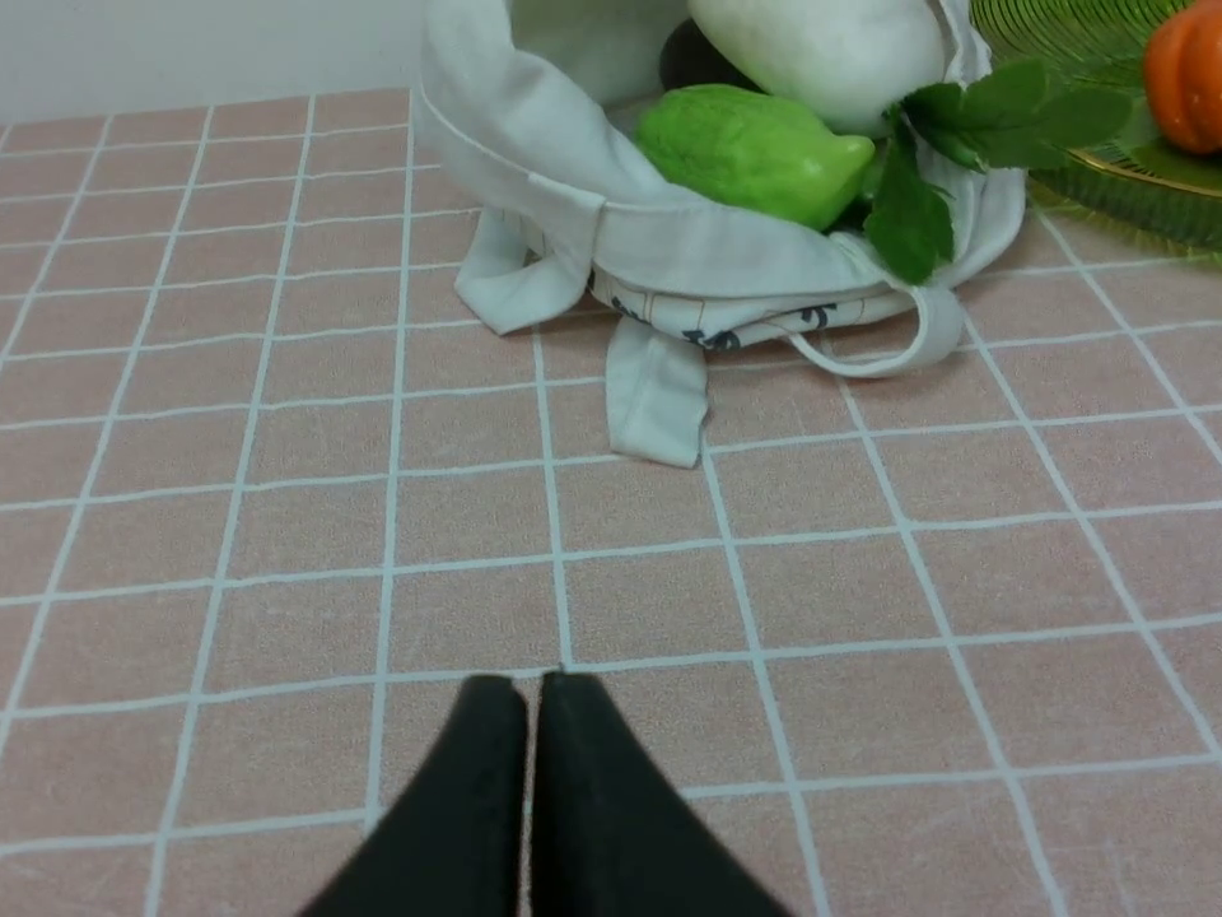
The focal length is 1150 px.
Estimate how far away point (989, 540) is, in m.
0.311
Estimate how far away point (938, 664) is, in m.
0.281
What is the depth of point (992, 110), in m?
0.340
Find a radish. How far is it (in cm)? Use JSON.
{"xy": [838, 55], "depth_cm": 35.4}
